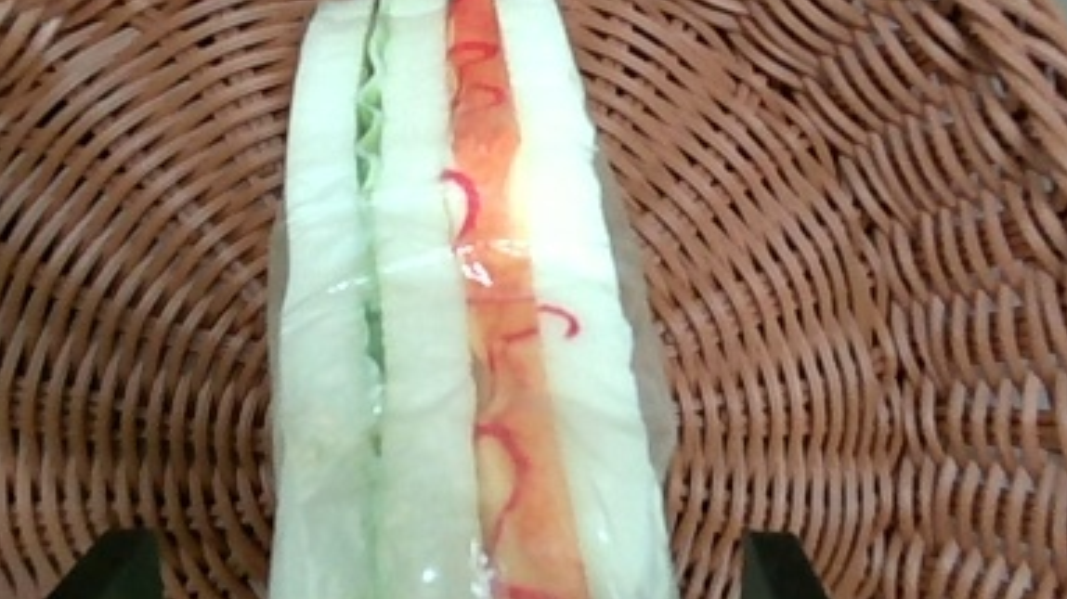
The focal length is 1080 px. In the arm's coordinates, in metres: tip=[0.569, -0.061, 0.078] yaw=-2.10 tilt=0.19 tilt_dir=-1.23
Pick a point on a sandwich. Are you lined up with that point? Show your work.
Sandwich: pixel (469, 422)
Going straight down, the gripper lands at: (459, 561)
Gap right in the image ≈ -0.001 m
Gap up in the image ≈ 0.027 m
Image right, in the arm's axes = (cos(yaw), sin(yaw)) = (cos(-2.10), sin(-2.10)) = (-0.505, -0.863)
Image up, in the arm's axes = (-sin(yaw), cos(yaw)) = (0.863, -0.505)
Move = gap right × image right + gap up × image up = -0.001 × (-0.505, -0.863) + 0.027 × (0.863, -0.505) = (0.024, -0.013) m
Goal = tip + move = (0.569, -0.061) + (0.024, -0.013) = (0.593, -0.074) m
Length of the move = √(0.024² + (-0.013)²) = 0.027 m
Lined up (within 0.02 m)? 0.027 ≥ 0.02, so no
